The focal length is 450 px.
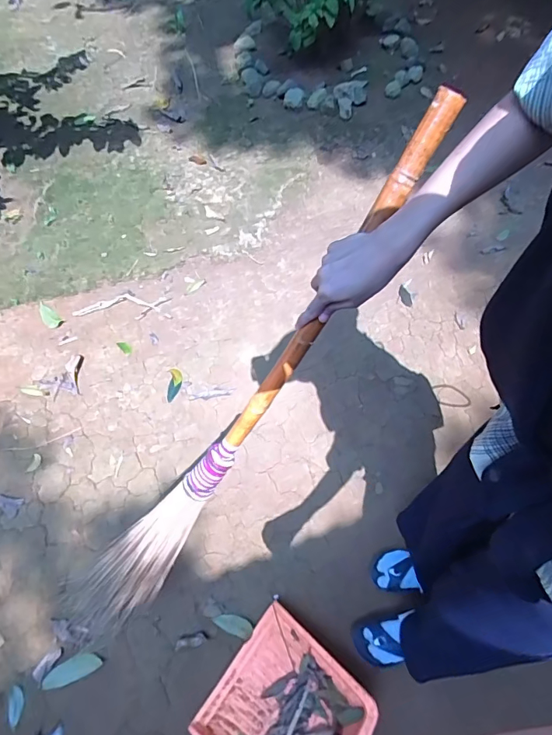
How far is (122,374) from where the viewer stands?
1.455 m

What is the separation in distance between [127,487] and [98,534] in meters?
0.137

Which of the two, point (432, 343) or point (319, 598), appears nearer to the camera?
point (319, 598)

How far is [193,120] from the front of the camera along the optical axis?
2115 millimetres

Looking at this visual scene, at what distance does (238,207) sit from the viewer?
5.810 feet

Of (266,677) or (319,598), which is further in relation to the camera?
(319,598)

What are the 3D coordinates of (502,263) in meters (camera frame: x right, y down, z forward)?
(0.837, -0.383, 1.651)

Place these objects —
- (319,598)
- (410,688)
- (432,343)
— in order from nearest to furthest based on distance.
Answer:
1. (410,688)
2. (319,598)
3. (432,343)

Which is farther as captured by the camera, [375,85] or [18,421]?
[375,85]

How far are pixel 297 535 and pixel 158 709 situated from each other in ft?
1.610

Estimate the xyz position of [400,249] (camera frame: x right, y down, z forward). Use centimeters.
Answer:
(12.4, -11.7, 44.6)

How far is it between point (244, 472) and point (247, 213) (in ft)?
3.339

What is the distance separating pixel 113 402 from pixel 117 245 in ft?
2.135

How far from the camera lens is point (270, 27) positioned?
7.251ft

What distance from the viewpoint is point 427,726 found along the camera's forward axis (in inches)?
35.23

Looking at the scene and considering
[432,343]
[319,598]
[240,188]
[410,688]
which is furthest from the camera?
[240,188]

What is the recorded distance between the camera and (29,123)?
214.8cm

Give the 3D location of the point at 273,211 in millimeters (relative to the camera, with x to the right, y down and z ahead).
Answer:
(-11, -614, 1761)

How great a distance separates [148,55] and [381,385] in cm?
214.8

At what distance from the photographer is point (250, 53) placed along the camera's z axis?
2.208 metres

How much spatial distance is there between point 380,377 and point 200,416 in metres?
0.580

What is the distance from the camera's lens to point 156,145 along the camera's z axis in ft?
6.613

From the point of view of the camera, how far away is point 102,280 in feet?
5.362
